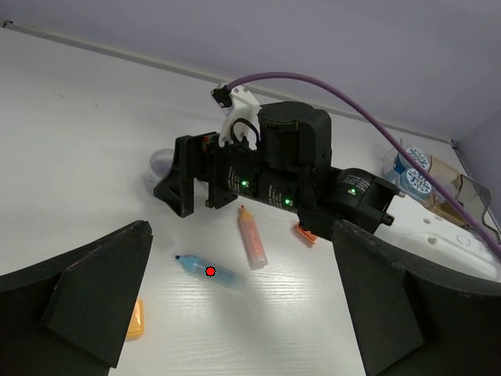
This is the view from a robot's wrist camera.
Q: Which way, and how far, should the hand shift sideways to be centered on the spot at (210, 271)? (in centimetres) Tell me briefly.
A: 5.1cm left, approximately.
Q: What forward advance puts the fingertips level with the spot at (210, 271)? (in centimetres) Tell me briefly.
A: 9.4cm from the fingertips.
